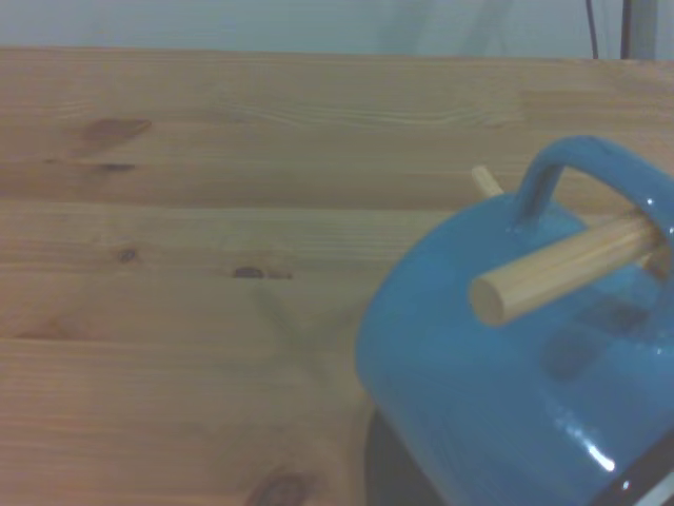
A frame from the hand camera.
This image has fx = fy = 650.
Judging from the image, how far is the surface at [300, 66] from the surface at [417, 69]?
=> About 94 millimetres, straight-line.
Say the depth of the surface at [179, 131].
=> Maybe 482 millimetres.
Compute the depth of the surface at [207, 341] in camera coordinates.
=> About 378 millimetres from the camera.
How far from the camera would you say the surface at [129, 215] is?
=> About 434 millimetres from the camera.
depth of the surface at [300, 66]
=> Approximately 527 millimetres.
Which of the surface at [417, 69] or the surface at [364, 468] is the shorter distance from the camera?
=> The surface at [364, 468] is closest.
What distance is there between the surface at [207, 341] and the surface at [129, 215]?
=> Roughly 114 millimetres.
